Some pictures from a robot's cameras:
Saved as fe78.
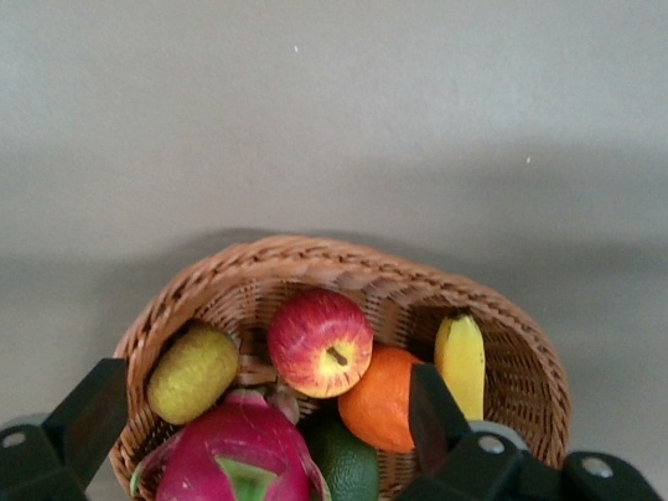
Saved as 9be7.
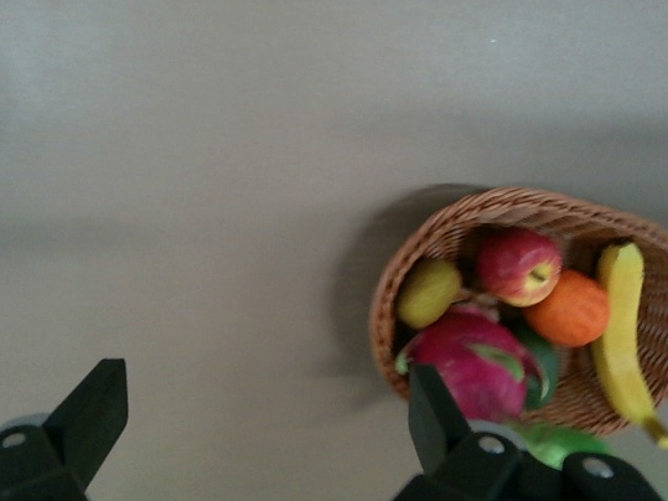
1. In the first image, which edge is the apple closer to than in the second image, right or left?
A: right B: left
B
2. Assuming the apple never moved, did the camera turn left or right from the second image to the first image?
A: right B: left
A
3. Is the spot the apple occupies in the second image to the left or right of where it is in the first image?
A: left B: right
B
